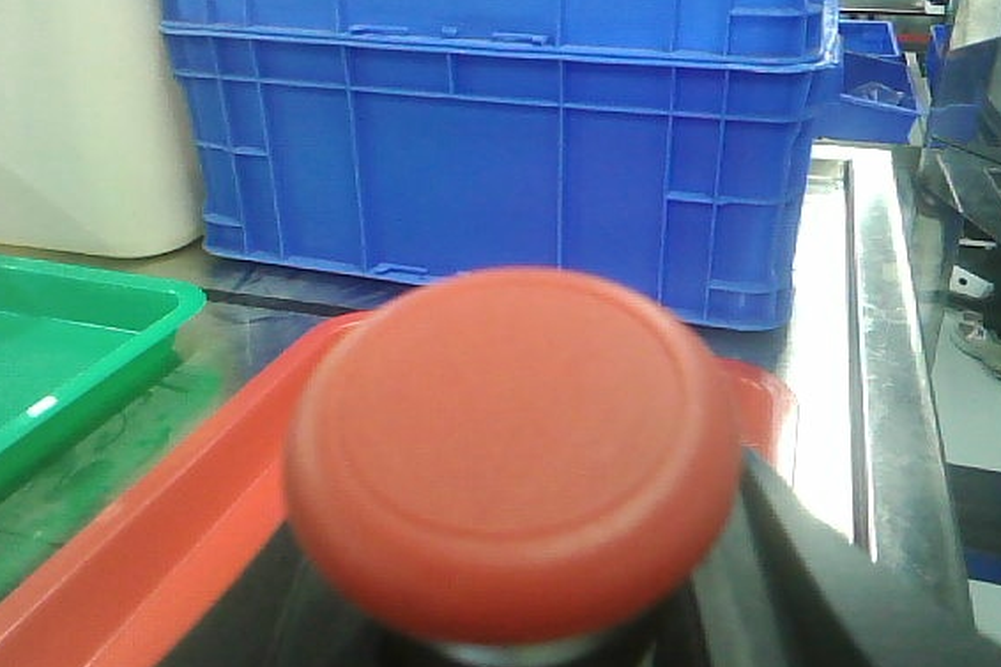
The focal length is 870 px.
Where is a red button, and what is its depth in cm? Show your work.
Location: (513, 452)
Opposite edges: (287, 456), (740, 456)
Apparent span = 740 − 287 = 453 px
Real span ≈ 3.9 cm
Distance = focal length × real span / apparent span = 870 × 3.9 / 453 = 7.5 cm
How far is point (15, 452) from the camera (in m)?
0.401
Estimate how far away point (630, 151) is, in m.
0.503
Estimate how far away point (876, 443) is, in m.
0.402
